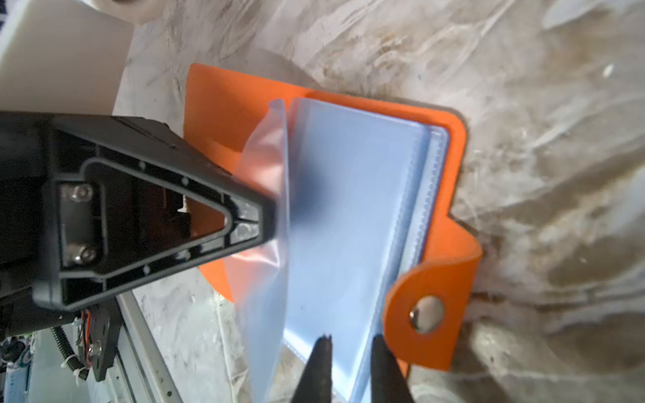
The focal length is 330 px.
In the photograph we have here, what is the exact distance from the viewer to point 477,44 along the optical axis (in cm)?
9.4

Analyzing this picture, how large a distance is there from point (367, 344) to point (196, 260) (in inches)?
2.70

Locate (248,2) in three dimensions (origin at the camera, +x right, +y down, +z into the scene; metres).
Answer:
(-0.043, -0.111, 0.188)

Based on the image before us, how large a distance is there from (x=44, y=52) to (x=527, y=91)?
164 mm

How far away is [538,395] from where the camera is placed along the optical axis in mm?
85

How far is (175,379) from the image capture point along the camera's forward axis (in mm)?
245

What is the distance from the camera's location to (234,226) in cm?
12.3

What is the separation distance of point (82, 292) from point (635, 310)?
0.17m

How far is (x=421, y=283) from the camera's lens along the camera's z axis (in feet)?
0.29

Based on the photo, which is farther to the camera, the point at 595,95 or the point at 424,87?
the point at 424,87

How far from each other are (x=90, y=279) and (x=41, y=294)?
16mm

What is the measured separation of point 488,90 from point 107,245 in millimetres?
144

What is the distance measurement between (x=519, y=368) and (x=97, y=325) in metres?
0.38

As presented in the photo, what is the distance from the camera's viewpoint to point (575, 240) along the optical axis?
0.255ft

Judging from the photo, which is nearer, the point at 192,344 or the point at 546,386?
the point at 546,386

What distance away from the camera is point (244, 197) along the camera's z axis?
12.0 centimetres

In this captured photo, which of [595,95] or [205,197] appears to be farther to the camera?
[205,197]

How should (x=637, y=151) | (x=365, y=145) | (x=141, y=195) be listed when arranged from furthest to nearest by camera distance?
(x=141, y=195)
(x=365, y=145)
(x=637, y=151)

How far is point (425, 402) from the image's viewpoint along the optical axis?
0.11m

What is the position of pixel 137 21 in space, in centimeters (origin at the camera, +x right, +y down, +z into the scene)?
(-7.6, -7.0, 13.6)

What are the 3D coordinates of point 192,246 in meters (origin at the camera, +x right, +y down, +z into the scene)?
(-0.047, 0.015, 0.127)

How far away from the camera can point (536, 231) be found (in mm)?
84

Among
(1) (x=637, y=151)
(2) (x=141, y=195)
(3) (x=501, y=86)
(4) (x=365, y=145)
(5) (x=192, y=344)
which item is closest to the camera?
(1) (x=637, y=151)
